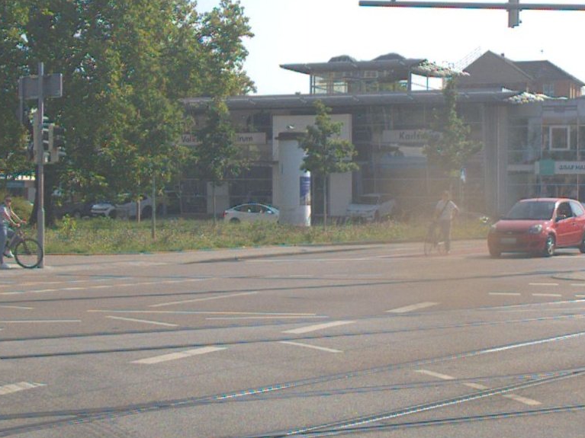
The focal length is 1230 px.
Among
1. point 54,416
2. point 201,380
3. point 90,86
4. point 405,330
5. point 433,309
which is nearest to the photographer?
point 54,416

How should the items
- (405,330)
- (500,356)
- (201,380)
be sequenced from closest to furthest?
(201,380) < (500,356) < (405,330)

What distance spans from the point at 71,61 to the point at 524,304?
36161 mm

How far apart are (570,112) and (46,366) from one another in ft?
222

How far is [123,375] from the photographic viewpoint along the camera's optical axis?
10258 millimetres

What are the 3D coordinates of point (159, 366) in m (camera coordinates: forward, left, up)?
(10.70, 1.15, -1.22)

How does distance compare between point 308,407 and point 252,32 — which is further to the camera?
point 252,32

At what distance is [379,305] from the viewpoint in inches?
658

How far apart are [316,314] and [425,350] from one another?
3.89 m

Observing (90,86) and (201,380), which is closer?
(201,380)

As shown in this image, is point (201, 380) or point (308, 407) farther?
point (201, 380)

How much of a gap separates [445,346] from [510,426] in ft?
14.0

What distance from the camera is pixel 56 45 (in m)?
59.9

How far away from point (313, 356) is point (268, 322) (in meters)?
3.20

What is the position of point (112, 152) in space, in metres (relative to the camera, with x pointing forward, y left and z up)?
(55.99, 8.16, 2.88)

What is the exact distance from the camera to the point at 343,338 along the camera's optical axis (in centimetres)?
1295

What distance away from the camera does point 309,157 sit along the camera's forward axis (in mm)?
46768

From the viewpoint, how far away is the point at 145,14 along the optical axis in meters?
49.7

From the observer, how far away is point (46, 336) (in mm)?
13176

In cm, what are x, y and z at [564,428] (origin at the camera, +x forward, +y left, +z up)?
(800, -176, -130)

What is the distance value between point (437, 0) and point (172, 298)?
14.5m

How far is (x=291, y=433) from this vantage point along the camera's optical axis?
7821mm

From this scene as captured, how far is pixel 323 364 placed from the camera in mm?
10916
